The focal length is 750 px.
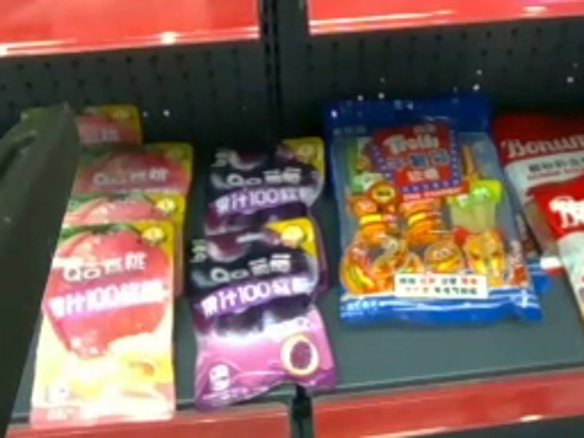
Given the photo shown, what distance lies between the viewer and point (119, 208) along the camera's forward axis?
65.2 cm

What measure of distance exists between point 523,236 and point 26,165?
1.897 ft

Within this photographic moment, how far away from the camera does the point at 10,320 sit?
9.7 cm

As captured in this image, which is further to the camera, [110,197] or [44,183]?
[110,197]

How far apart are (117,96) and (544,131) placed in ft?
1.36

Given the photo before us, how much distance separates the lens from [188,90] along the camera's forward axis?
692 millimetres

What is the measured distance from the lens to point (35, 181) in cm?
10.4

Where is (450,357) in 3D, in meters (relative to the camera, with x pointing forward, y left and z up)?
(0.587, -0.126, -0.109)

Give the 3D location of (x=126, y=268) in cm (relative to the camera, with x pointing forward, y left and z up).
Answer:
(60.7, 13.3, -4.0)

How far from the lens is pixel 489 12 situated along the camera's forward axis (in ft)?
0.86

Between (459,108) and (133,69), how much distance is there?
309 millimetres

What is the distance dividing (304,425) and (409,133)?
27.5 centimetres

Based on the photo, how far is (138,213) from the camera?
2.115 feet

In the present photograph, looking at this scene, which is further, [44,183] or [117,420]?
[117,420]

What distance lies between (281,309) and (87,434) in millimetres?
173

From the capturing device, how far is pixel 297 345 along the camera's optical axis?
1.912ft

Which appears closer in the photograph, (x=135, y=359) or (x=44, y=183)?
(x=44, y=183)

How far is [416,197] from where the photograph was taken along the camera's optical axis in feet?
2.10

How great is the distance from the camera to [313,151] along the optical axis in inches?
27.14

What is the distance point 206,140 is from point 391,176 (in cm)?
20.3

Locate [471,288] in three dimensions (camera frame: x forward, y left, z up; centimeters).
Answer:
(58.8, -14.3, -5.5)
